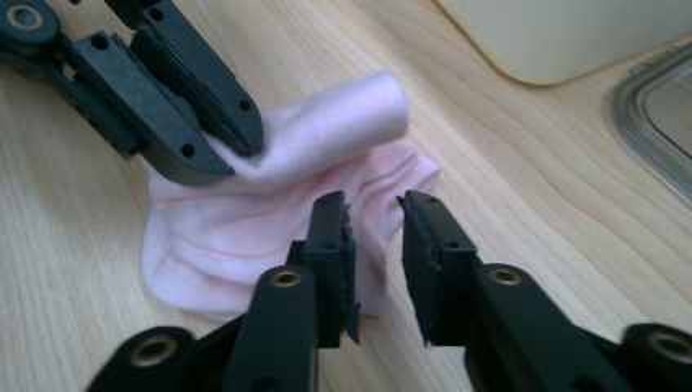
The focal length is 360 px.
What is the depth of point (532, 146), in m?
0.157
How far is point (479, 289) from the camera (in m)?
0.061
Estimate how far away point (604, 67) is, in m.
0.184
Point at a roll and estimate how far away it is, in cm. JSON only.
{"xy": [327, 123], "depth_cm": 9.6}
